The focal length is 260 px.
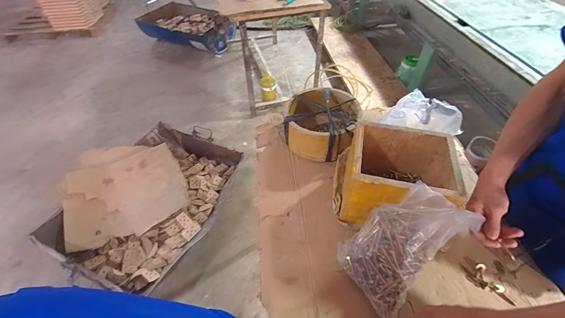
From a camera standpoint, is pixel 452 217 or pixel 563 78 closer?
pixel 452 217

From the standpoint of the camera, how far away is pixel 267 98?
223.3cm

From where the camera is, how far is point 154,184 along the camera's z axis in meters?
1.453

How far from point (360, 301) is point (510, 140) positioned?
1.580ft

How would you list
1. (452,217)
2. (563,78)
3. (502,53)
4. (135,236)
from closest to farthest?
(452,217) < (563,78) < (135,236) < (502,53)

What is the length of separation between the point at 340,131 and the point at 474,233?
0.367m

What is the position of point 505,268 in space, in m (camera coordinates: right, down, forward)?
(0.484, 0.238, 0.572)

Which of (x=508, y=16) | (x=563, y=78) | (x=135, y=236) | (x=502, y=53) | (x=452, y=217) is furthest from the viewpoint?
(x=508, y=16)

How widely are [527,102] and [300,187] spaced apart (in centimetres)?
54.9

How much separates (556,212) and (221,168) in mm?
1469

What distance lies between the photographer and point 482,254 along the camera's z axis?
0.592 metres

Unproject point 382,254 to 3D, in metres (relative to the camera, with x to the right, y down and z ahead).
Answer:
(0.189, 0.181, 0.497)

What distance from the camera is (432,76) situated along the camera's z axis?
230.1 centimetres

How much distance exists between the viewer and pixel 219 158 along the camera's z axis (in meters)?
1.764

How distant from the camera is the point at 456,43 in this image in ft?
6.099

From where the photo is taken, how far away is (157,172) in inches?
58.42

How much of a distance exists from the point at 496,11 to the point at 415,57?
0.613 meters

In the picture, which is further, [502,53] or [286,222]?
[502,53]

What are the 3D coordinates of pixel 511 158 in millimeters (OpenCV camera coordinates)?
(500, -1, 576)

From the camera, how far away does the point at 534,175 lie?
1.814 ft

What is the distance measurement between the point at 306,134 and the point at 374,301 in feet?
1.361

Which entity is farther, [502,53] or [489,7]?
[489,7]

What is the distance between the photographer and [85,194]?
1.427 meters
